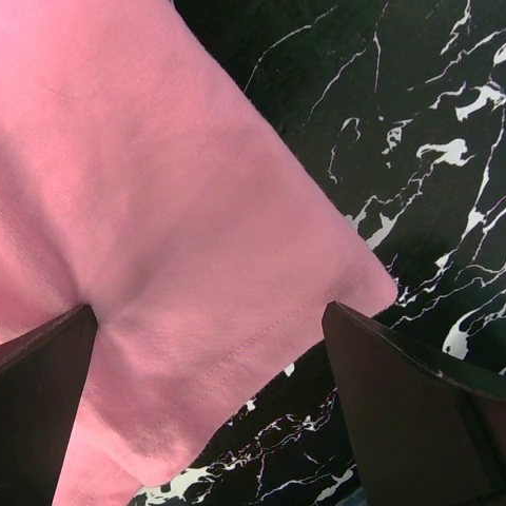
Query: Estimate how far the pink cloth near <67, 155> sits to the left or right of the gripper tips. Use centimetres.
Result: 3.7 left
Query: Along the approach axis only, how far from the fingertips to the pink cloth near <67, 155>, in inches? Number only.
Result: 0.5
